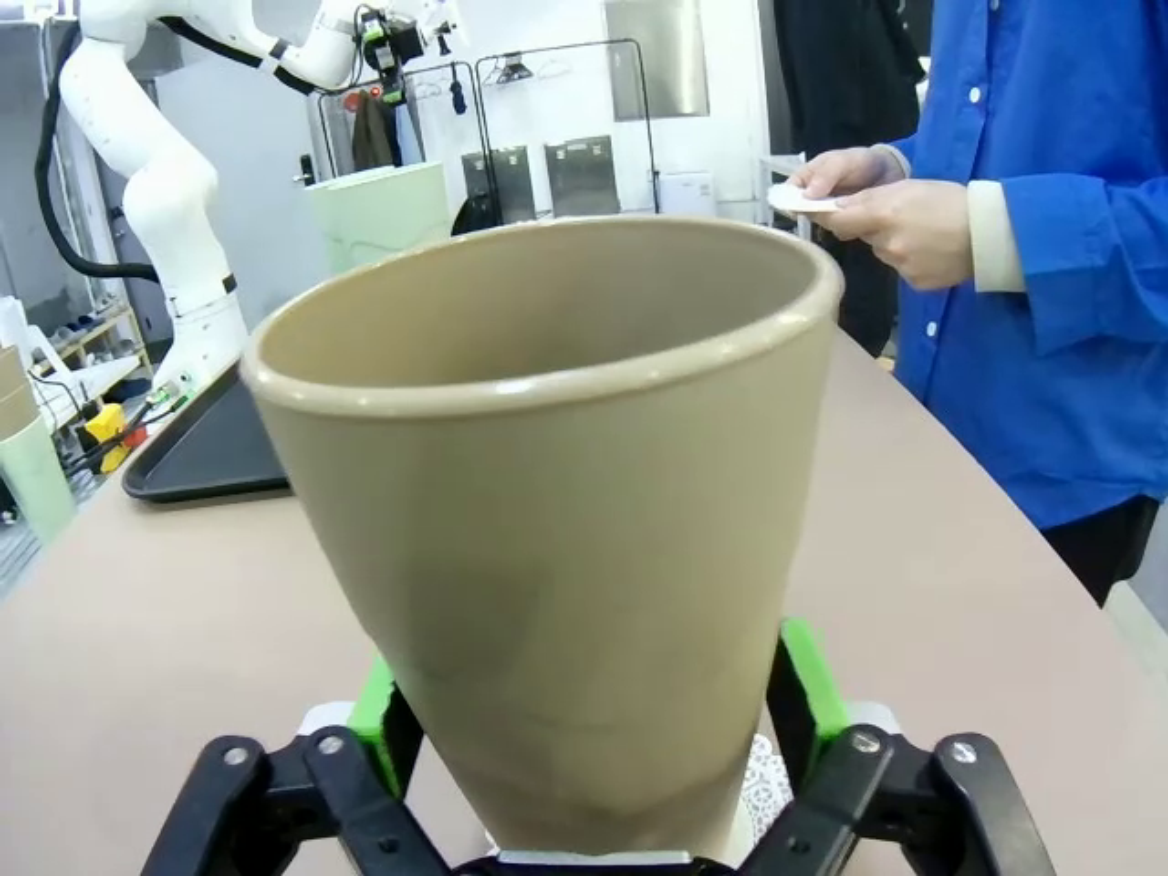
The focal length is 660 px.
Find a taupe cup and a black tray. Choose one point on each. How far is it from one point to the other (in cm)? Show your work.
Taupe cup: at (541, 429), depth: about 5.7 cm
Black tray: at (212, 451), depth: about 43.2 cm
Gap across the image: about 27.5 cm
Depth gap = 43.2 - 5.7 = 37.5 cm
Straight-line distance = sqrt(gap across the image^2 + depth gap^2) = sqrt(27.5^2 + 37.5^2) = 46.5 cm
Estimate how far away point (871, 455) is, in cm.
32.5
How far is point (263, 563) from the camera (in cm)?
31.0
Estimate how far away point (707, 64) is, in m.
3.653
